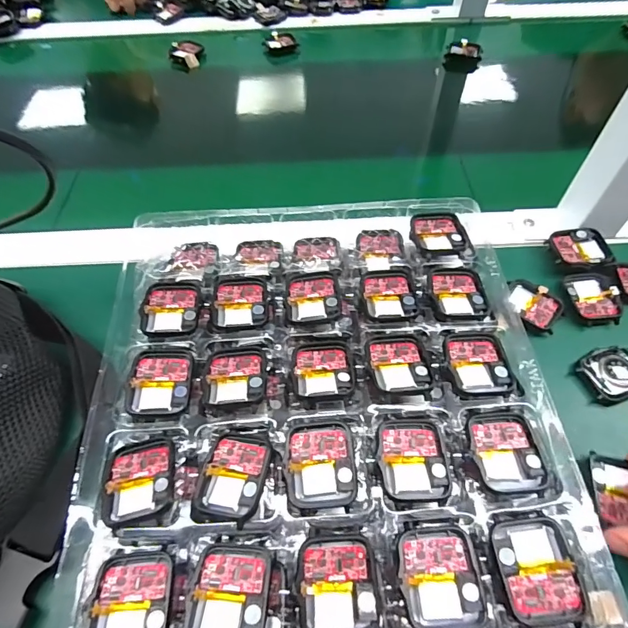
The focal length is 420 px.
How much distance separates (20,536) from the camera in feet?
0.834

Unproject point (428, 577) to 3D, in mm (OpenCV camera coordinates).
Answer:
(55, 127, 204)

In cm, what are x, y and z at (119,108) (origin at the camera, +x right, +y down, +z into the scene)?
(-48.6, -51.2, 105.3)

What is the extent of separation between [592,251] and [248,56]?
60.5 centimetres

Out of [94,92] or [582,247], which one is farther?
[94,92]

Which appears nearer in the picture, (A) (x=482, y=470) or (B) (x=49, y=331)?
(A) (x=482, y=470)

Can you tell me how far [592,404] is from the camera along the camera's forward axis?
0.299 meters

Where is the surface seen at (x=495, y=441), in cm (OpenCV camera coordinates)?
(10.1, 7.1, 23.6)

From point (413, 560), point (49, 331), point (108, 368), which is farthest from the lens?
point (49, 331)

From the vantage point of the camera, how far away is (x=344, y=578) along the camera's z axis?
0.203m

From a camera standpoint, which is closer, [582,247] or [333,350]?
[333,350]

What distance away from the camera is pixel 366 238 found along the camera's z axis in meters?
0.333

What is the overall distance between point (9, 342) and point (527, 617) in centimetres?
32.8

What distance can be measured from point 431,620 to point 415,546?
3.0 cm

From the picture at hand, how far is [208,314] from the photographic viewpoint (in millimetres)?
289

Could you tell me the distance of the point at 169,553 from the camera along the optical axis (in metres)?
0.211

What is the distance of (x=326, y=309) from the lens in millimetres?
284

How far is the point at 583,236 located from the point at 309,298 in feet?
0.811

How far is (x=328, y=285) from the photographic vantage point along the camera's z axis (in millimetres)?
298

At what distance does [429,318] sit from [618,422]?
0.487 ft

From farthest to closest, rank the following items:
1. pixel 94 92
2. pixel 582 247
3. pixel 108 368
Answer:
pixel 94 92 > pixel 582 247 > pixel 108 368

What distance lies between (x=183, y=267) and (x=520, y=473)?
256 millimetres

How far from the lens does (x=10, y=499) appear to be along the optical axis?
256 millimetres
